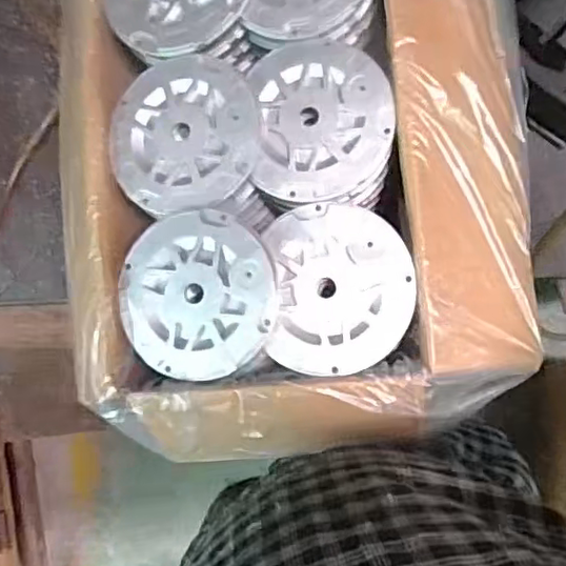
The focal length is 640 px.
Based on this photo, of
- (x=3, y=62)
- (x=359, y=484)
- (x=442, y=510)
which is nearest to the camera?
(x=442, y=510)

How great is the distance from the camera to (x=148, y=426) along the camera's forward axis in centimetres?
53.2

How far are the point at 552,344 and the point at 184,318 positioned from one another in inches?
39.87

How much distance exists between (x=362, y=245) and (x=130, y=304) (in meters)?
0.199

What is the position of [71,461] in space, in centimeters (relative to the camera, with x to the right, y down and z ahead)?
(-48.5, 41.2, 147.6)

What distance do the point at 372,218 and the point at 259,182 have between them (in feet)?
0.332

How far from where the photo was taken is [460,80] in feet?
1.752

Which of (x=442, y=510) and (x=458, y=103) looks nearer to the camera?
(x=442, y=510)

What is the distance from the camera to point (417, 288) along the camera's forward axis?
1.625 feet

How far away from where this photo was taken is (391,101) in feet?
1.714

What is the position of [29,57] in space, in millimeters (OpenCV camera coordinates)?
(-314, -280, 836)

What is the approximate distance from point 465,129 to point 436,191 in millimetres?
66

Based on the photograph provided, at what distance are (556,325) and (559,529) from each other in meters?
1.056

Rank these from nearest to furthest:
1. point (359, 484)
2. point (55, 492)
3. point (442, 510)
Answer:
point (442, 510) < point (359, 484) < point (55, 492)

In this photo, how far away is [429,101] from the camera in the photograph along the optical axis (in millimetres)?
521

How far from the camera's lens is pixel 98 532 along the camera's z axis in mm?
1425

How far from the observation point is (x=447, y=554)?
279 millimetres

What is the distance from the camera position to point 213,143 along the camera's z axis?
542 millimetres

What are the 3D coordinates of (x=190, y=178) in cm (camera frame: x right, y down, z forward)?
(-7.6, -8.7, 54.3)

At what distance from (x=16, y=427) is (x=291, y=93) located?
114.4 centimetres

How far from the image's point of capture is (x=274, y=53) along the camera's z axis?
551 millimetres

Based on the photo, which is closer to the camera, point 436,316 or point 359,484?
point 359,484

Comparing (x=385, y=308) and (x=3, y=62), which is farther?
(x=3, y=62)
